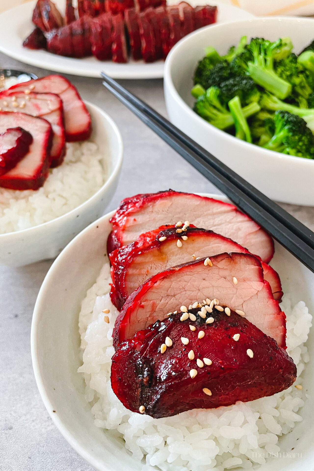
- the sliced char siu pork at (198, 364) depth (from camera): 19.9 cm.
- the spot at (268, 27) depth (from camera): 39.6 cm.
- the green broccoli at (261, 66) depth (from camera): 34.9 cm.
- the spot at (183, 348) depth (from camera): 20.3 cm.
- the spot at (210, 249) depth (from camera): 24.2 cm.
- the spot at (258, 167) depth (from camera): 30.1 cm.
